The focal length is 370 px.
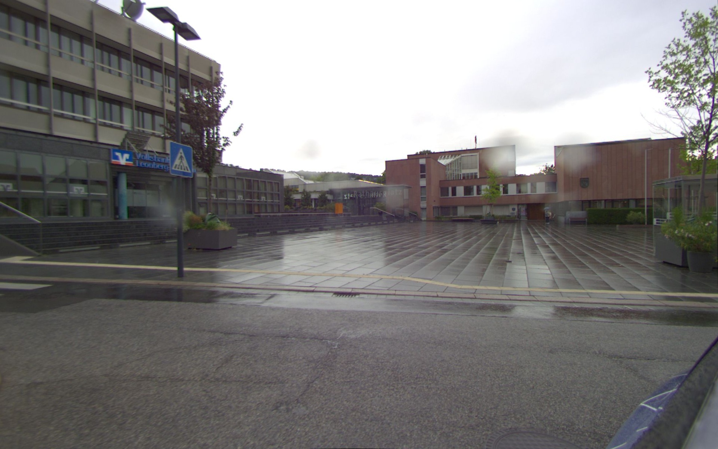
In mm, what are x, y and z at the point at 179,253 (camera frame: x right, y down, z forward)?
(-6071, 1097, 12887)

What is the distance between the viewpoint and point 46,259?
437 inches

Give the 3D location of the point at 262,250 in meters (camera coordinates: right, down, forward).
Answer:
(-3.47, 1.08, 13.99)

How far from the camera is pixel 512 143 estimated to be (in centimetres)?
6831

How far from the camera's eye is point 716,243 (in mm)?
9635

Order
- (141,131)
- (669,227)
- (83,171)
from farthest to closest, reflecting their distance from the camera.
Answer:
(141,131)
(83,171)
(669,227)

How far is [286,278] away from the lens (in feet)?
29.0

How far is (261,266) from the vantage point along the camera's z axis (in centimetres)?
1035

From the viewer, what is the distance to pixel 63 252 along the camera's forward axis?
12279 mm

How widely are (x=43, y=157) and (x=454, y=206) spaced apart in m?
55.2

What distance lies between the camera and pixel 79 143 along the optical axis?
23177mm

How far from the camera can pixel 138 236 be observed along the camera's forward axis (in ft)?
50.6

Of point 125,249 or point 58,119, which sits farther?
point 58,119

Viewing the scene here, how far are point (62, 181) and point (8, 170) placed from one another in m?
5.18

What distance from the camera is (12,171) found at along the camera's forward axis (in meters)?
16.8

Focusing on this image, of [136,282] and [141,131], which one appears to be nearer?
[136,282]

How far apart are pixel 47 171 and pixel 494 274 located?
20697 millimetres

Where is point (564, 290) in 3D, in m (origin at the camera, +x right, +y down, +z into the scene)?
(4.43, 1.42, 7.81)

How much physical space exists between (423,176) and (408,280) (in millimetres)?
58788

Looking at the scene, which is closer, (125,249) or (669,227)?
(669,227)

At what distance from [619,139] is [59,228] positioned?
54.0 metres

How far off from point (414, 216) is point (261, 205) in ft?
94.7

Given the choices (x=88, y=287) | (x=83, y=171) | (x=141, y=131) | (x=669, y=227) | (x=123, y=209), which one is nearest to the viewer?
(x=88, y=287)
